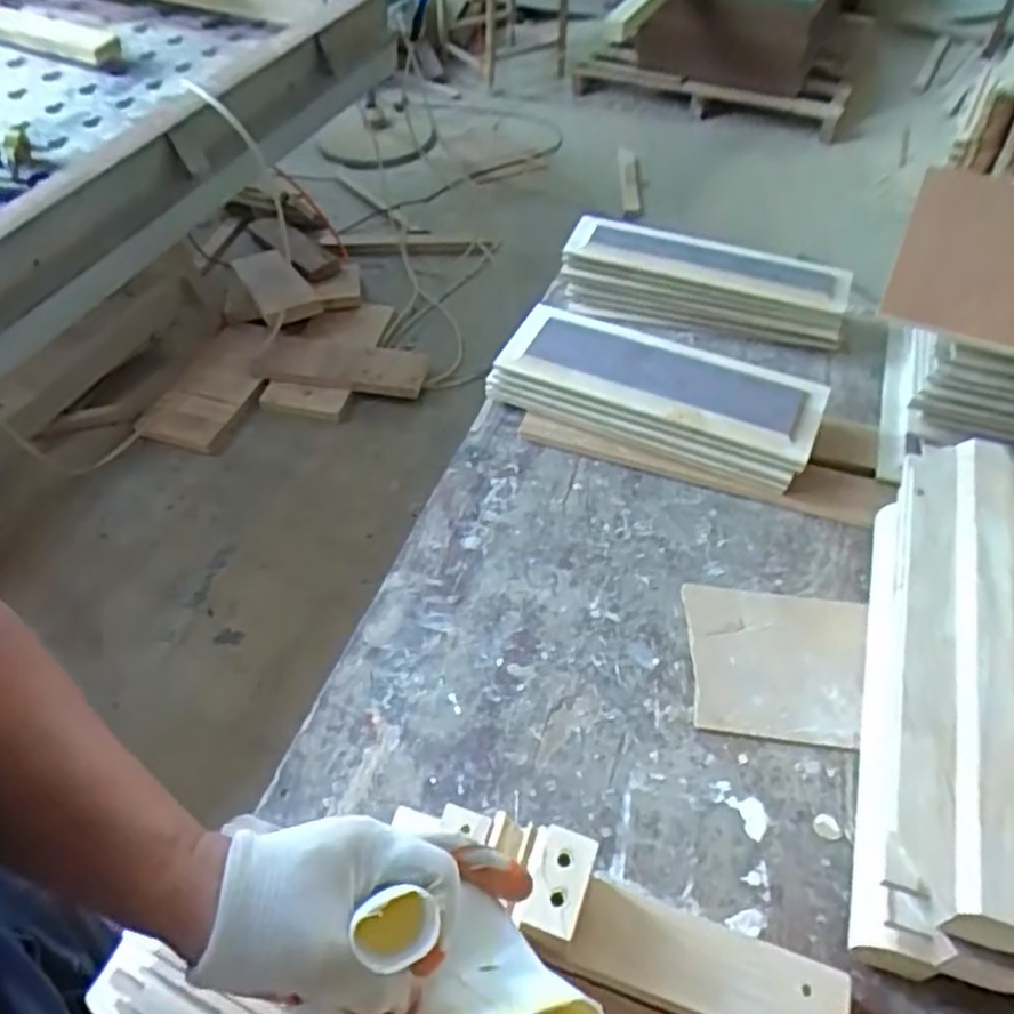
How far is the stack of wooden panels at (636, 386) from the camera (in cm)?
93.8
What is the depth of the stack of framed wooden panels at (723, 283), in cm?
102.1
